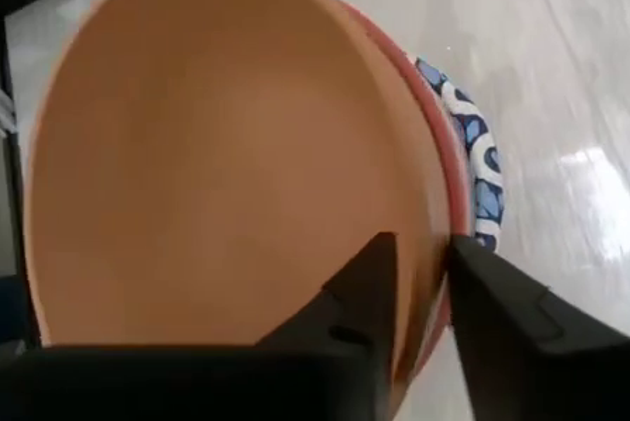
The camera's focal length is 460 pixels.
Only counting the approach direction, the orange bowl at (203, 144) is forward of the fingertip plane by 64 mm.
From the hand's current position, the orange bowl at (203, 144) is to the left.
